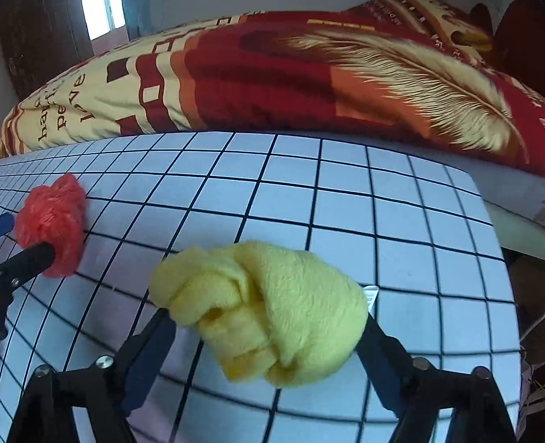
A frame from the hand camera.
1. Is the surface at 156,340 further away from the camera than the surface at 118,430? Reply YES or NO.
YES.
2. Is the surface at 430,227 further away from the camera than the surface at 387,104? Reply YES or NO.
NO.
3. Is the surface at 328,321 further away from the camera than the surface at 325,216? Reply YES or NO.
NO.
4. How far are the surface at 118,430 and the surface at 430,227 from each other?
21.0 cm.
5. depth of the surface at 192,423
8.8 cm.
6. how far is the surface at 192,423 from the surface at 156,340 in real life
5.7 cm.
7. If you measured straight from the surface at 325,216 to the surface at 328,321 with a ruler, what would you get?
10.2 cm.
